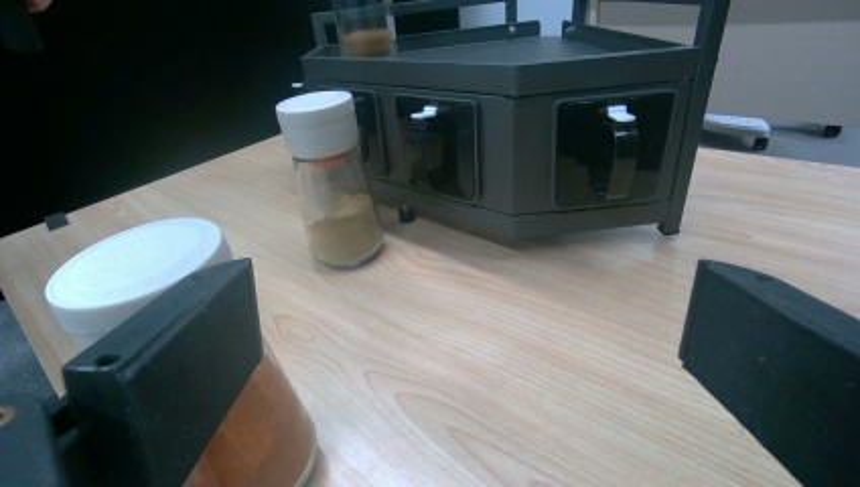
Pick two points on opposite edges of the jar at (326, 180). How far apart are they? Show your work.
Real span ≈ 5.4 cm
Edge pixels: (298, 187), (363, 172)
Span in the image = √((363 - 298)² + (187 - 172)²) = 67 px
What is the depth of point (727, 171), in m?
0.471
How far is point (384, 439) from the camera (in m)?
0.243
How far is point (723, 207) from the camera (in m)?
0.409
